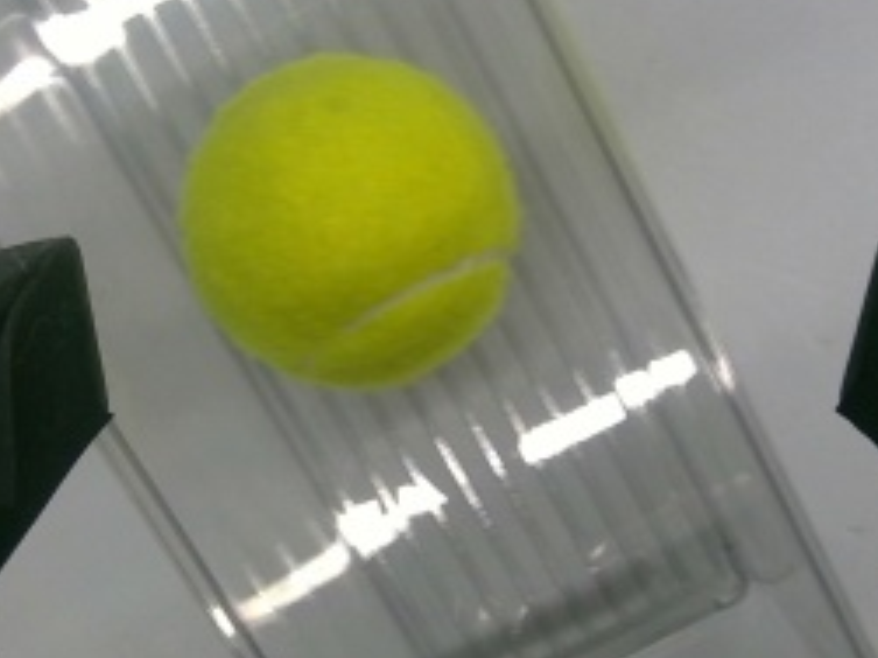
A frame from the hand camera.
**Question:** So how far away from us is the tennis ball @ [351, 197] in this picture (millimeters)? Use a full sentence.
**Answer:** Measured from the camera, the tennis ball @ [351, 197] is 129 millimeters away.

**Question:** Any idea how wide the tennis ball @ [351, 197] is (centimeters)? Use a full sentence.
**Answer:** To fit around the tennis ball @ [351, 197], the fingers should spread 6.1 centimeters.

